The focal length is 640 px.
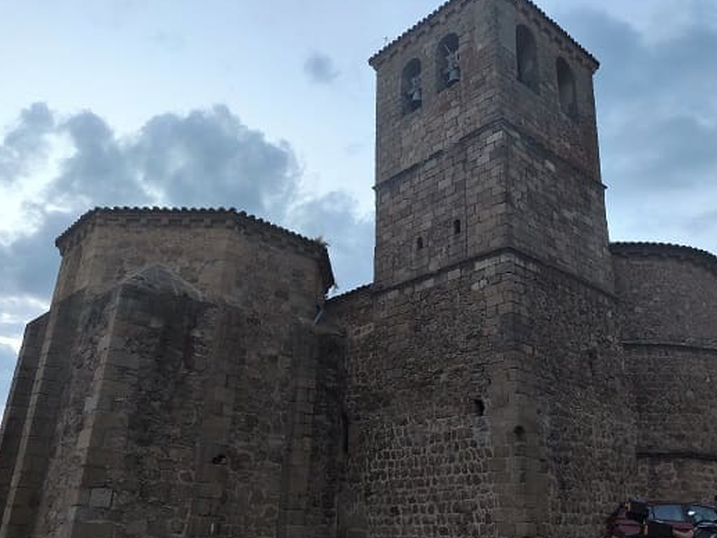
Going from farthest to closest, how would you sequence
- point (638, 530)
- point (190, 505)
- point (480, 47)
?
point (480, 47) → point (190, 505) → point (638, 530)

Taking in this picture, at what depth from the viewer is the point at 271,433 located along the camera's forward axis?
1534cm

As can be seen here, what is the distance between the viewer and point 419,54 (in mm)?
18847

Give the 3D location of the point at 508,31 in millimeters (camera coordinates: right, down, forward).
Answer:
(3990, -6334, 16911)

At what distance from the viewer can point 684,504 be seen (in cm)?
1143

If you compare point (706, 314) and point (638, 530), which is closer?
point (638, 530)

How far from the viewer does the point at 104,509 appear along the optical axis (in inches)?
489

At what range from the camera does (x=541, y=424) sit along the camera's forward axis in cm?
1280

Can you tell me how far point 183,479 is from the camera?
1371cm

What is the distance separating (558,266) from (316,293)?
21.6 ft

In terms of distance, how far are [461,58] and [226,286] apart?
8674 mm

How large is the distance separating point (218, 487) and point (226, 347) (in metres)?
3.13

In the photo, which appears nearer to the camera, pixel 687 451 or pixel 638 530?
pixel 638 530

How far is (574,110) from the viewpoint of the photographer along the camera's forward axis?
18.5m

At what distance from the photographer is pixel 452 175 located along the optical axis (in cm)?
1606

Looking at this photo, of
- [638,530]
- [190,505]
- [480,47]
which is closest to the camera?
[638,530]

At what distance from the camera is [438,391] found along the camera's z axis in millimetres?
14270

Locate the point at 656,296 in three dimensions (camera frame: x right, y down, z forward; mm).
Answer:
(8116, 736, 17158)

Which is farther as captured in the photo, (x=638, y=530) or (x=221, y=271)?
(x=221, y=271)

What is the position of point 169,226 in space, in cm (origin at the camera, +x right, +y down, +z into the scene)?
(-476, -107, 1625)

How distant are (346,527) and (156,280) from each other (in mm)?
7384

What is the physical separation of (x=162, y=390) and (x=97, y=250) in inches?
168

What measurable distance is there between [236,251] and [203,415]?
13.5 feet
